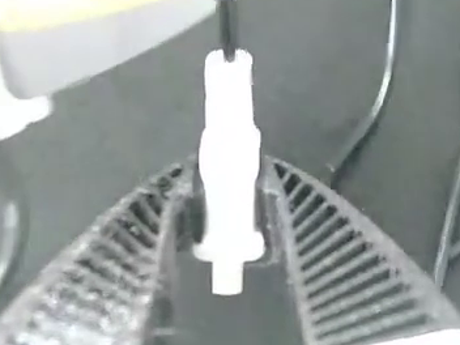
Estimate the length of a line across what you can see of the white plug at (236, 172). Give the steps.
True size ≈ 1.3 cm
Edge pixels: (199, 172), (259, 172)
Apparent size = 259 - 199 = 60 px
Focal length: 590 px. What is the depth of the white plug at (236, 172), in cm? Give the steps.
Depth = focal length × true size / apparent size = 590 × 1.3 / 60 = 12.8 cm
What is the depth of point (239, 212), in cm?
12.3
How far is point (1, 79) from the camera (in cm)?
12.5
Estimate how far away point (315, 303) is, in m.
0.090
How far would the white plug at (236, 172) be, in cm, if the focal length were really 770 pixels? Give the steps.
Depth = focal length × true size / apparent size = 770 × 1.3 / 60 = 16.7 cm
